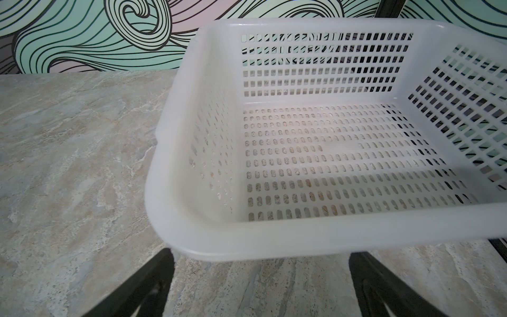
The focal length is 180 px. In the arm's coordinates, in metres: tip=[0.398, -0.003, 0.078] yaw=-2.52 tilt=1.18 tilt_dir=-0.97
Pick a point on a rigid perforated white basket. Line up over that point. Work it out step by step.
Rigid perforated white basket: pixel (301, 238)
Going straight down, the gripper lands at: (258, 258)
Offset right in the image ≈ 0.017 m
Offset up in the image ≈ -0.001 m
Image right, in the arm's axes = (cos(yaw), sin(yaw)) = (cos(-2.52), sin(-2.52)) = (-0.813, -0.582)
Image up, in the arm's axes = (-sin(yaw), cos(yaw)) = (0.582, -0.813)
Move = offset right × image right + offset up × image up = 0.017 × (-0.813, -0.582) + (-0.001) × (0.582, -0.813) = (-0.014, -0.009) m
Target = tip + move = (0.398, -0.003) + (-0.014, -0.009) = (0.384, -0.012) m
Length of the move = √((-0.014)² + (-0.009)²) = 0.017 m
Lined up to begin with (within 0.02 m)? 0.017 < 0.02, so yes
